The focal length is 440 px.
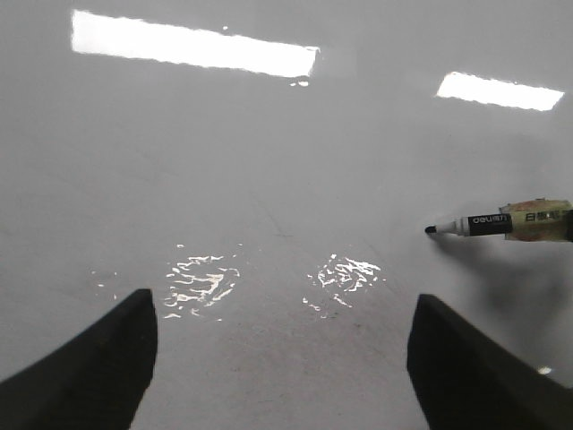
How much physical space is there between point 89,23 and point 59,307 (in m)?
0.145

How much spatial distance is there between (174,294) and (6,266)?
0.257ft

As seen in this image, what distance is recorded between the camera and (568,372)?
38.1 centimetres

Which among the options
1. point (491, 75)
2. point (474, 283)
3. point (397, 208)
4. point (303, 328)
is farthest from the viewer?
point (491, 75)

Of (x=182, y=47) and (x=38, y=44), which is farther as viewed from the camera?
(x=182, y=47)

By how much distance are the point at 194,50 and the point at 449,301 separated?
247 mm

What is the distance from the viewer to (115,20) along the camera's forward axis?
239 mm

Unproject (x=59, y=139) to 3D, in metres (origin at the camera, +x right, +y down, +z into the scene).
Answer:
(-0.113, -0.029, 0.220)

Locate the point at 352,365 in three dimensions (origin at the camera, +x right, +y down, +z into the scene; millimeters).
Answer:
(42, 107, 283)

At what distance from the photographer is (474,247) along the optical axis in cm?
34.5

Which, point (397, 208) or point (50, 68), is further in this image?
point (397, 208)

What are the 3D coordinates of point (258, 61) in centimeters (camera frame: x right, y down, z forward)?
(-1.8, -8.5, 27.7)

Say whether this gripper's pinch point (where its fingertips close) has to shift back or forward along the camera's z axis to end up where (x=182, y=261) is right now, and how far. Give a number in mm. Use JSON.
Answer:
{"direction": "forward", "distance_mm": 125}

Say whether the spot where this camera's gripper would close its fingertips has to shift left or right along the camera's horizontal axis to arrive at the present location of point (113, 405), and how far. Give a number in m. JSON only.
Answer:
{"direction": "left", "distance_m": 0.033}

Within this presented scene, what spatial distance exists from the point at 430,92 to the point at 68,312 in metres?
0.286

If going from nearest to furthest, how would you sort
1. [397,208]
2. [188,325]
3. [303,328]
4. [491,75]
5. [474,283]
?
[188,325], [303,328], [397,208], [474,283], [491,75]

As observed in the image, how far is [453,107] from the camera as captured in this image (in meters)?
0.353

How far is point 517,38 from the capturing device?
15.89 inches

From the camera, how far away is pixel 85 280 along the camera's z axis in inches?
8.62

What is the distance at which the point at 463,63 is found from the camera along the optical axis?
0.365 metres

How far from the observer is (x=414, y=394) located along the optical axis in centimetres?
30.2

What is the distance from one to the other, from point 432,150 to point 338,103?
0.289 ft

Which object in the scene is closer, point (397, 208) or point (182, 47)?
point (182, 47)

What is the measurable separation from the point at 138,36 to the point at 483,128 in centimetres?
27.5

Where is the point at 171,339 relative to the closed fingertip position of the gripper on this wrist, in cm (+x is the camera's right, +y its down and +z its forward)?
(-6.1, 4.2, 11.8)

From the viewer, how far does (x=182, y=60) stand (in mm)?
254

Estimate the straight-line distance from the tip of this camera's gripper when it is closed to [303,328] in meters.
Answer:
0.161
